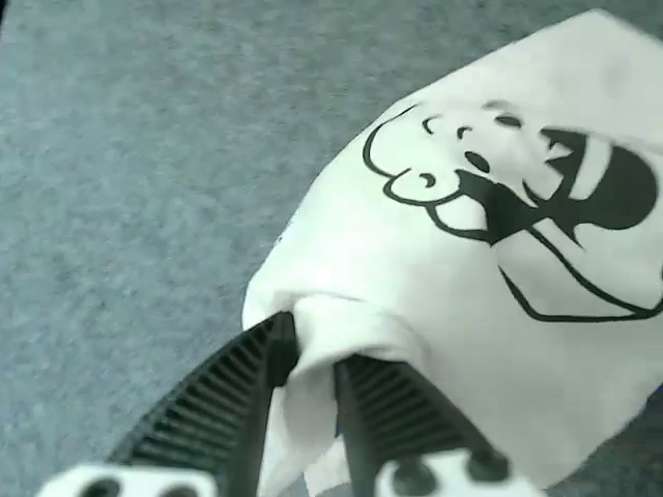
Where along the depth axis is the point at [89, 459], counting from the camera, in meters? Just the number.
Answer: 0.300
What distance separates the point at [322, 165] from the camera, in meters? Just the number.
Answer: 0.289
Order the point at [419, 387] and the point at [135, 304] by distance to the camera: which is closest?
Answer: point at [419, 387]
Please give distance of the point at [385, 37] from the point at [99, 115]. Use meters. Just the number.
Answer: 0.196
How far apart are the point at [135, 304] and the point at [419, 387] in real space, point to point, in meters? Just the number.
Answer: 0.251
Is the point at [99, 115] less than 0.7m out from the lens? (Y/N)
Answer: Y
Is the point at [131, 237] less than 0.7m from the camera? (Y/N)
Answer: Y
Estimate the distance from the camera to the point at [385, 37]. Use meters. Just the number.
Answer: 0.288
